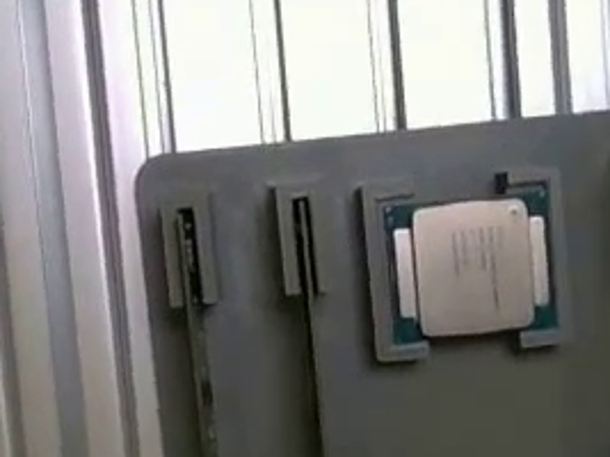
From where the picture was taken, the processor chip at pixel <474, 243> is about 28.8 centimetres away.
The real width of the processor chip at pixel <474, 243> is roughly 3.9 centimetres.
